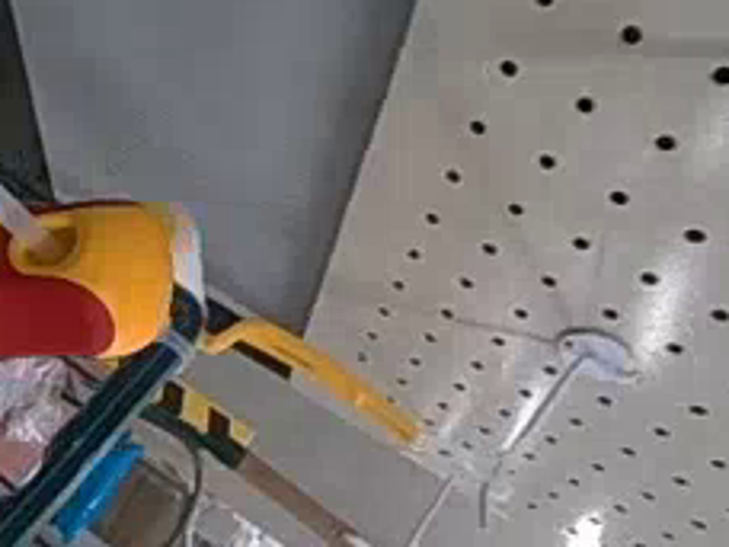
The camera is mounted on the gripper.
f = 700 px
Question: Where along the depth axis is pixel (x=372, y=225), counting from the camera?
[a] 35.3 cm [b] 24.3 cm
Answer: a

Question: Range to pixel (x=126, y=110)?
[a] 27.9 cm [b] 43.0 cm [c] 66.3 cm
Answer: b

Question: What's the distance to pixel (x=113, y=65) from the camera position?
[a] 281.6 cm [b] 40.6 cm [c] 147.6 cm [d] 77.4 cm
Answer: b

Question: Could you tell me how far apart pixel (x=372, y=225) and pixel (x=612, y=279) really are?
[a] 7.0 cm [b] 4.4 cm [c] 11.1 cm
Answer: c

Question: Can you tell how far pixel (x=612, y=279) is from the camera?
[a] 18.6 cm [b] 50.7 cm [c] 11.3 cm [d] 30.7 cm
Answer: d

